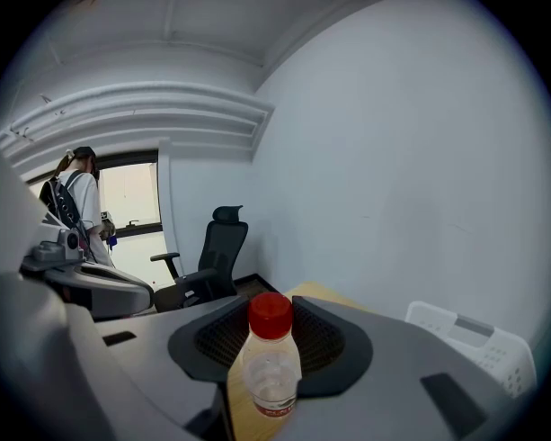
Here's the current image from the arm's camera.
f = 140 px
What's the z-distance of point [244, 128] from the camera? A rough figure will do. 1.4 metres.
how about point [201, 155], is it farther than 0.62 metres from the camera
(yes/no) Yes.
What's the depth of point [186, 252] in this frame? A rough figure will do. 1.3 metres.
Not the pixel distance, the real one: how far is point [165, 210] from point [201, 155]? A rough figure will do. 0.7 metres.
